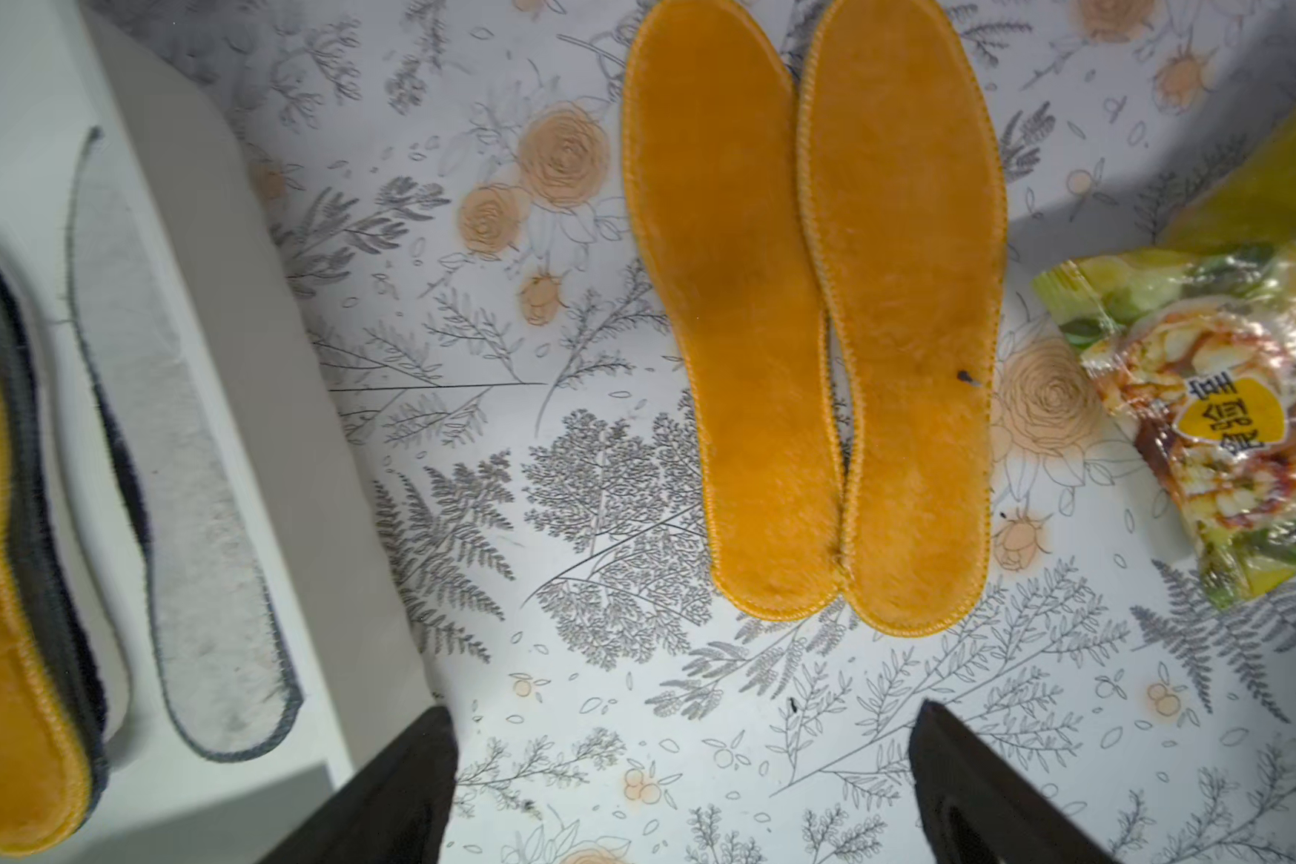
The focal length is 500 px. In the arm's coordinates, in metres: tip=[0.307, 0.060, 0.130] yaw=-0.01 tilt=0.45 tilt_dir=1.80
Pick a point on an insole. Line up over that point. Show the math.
Insole: pixel (708, 94)
Going straight down, the gripper lands at: (712, 570)
Error right in the image ~ -0.003 m
Error up in the image ~ 0.182 m
Image right, in the arm's axes = (cos(yaw), sin(yaw)) = (cos(-0.01), sin(-0.01)) = (1.000, -0.010)
Image up, in the arm's axes = (-sin(yaw), cos(yaw)) = (0.010, 1.000)
Move = error right * image right + error up * image up = -0.003 * (1.000, -0.010) + 0.182 * (0.010, 1.000) = (-0.001, 0.182) m
New position = tip + move = (0.307, 0.060) + (-0.001, 0.182) = (0.306, 0.242) m
Distance to move = sqrt((-0.001)**2 + 0.182**2) = 0.182 m
Lined up to begin with (within 0.02 m)? 0.182 >= 0.02, so no
